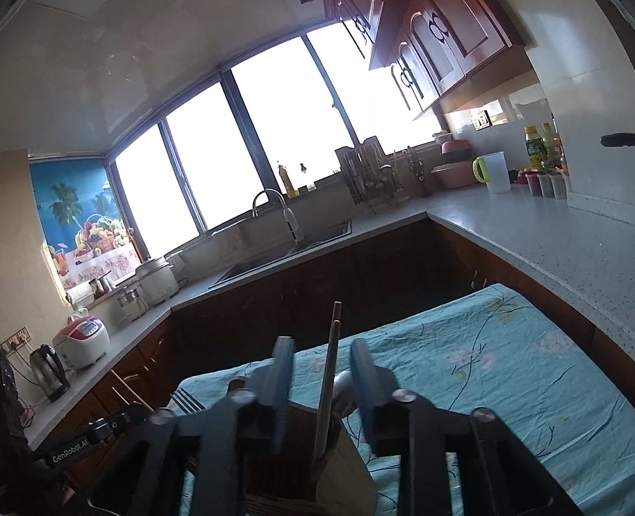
closer one (the holder at x=343, y=479, the surface at x=236, y=419) ... The surface at x=236, y=419.
the metal spoon bowl at x=344, y=391/the surface at x=129, y=284 closer to camera ... The metal spoon bowl at x=344, y=391.
the surface at x=196, y=229 camera distance ... 2.017 m.
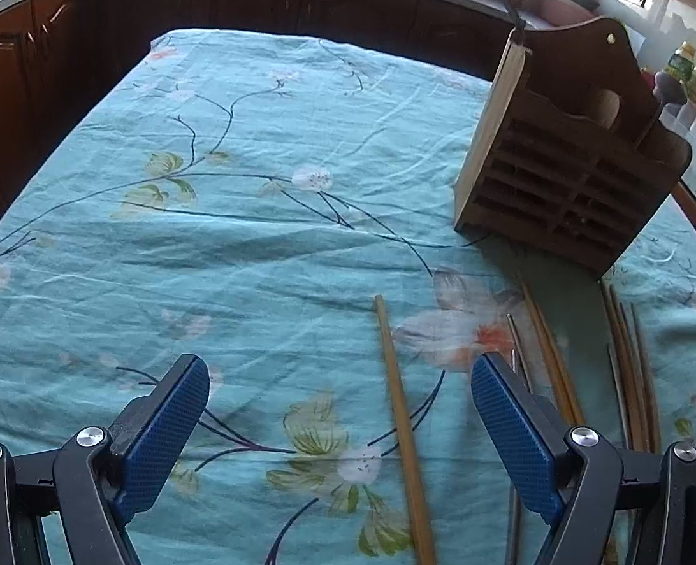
closer one (the surface at x=377, y=406, the wooden utensil holder at x=566, y=158) ... The surface at x=377, y=406.
the surface at x=90, y=146 camera distance ... 0.254 m.
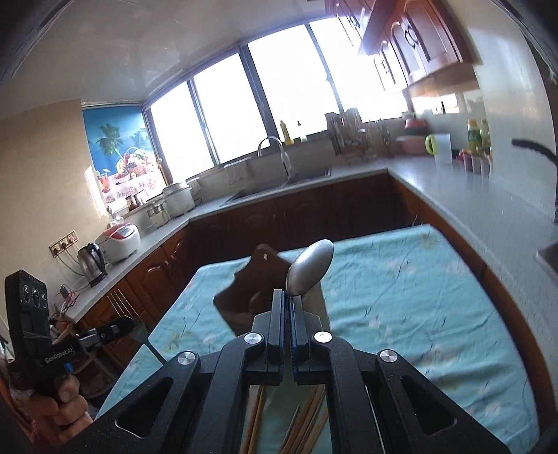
closer one (the spoon at x=310, y=267, the surface at x=294, y=160) ... The spoon at x=310, y=267.
the surface at x=215, y=64 camera distance ... 1.550 m.
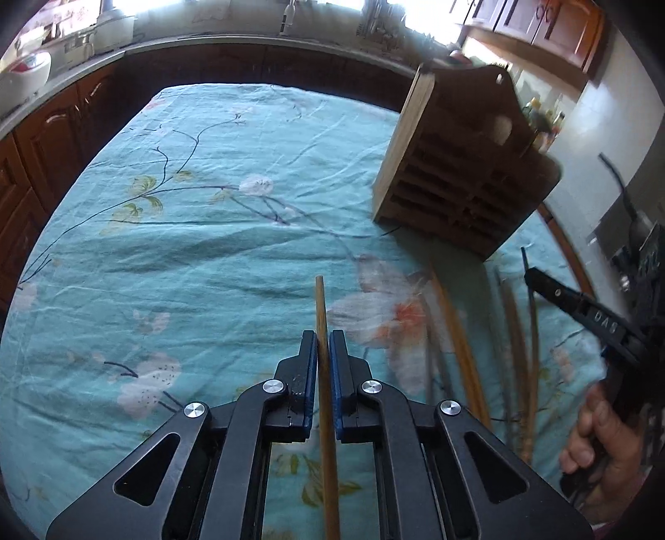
closer one (the surface at x=173, y=408, the holder at x=457, y=182) ... The surface at x=173, y=408.
the teal floral cloth at x=207, y=249 camera distance ... 0.168 m.
